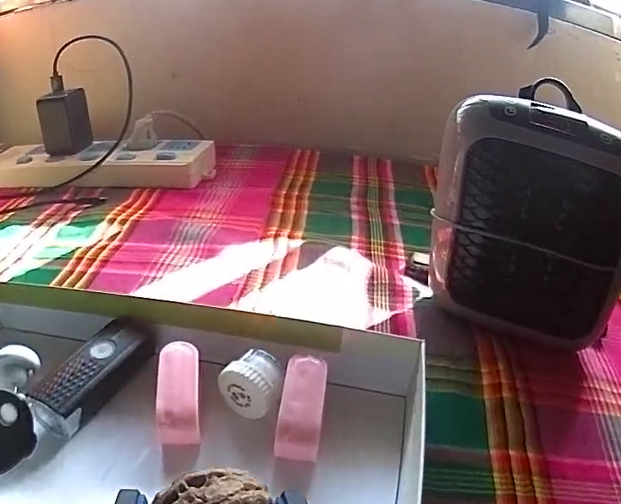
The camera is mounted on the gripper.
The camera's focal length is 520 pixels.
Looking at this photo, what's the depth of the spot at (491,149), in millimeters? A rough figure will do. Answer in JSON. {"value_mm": 249}
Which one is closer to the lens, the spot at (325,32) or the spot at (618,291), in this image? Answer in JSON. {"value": "spot at (618,291)"}
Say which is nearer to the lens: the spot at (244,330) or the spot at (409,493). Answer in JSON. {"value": "spot at (409,493)"}
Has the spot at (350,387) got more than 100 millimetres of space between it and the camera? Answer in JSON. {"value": true}
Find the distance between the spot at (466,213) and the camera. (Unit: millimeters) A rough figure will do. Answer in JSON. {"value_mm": 267}
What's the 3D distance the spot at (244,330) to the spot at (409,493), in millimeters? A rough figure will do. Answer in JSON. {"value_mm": 108}
